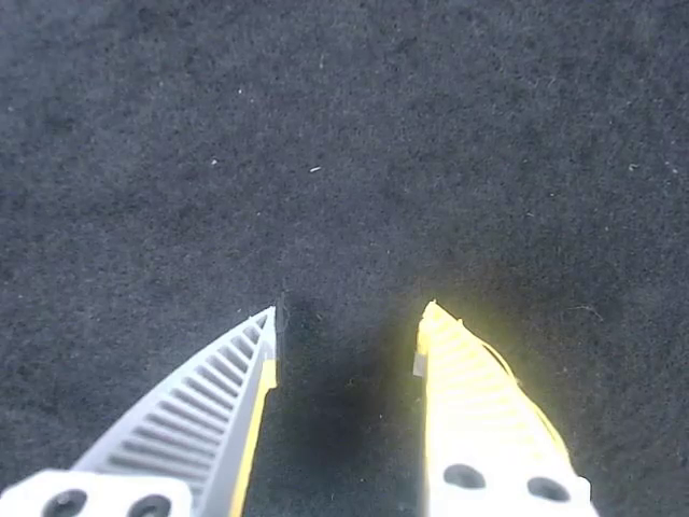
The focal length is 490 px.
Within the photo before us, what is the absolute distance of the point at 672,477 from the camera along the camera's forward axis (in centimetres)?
16.9

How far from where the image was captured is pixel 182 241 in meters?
0.131

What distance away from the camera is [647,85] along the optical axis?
0.458 ft

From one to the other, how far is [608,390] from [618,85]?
0.093 m

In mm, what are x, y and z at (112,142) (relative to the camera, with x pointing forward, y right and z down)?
(125, -56, -28)

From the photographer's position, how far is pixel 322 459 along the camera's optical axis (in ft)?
0.488

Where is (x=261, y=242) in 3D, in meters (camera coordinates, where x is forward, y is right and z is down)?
(0.134, -0.020, -0.002)

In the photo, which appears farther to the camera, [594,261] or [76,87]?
[594,261]

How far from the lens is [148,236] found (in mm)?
130

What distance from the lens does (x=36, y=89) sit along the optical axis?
0.120 m

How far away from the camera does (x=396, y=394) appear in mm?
148

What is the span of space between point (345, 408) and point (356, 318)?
0.028 m

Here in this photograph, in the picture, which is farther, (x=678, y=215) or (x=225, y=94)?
(x=678, y=215)

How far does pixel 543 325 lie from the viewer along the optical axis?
149mm

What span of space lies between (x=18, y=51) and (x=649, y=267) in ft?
0.604

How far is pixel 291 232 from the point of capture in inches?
5.28

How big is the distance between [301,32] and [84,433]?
124mm

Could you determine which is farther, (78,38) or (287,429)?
(287,429)

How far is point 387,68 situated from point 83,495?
0.113 meters

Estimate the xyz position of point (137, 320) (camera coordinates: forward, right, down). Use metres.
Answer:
(0.134, -0.053, 0.019)
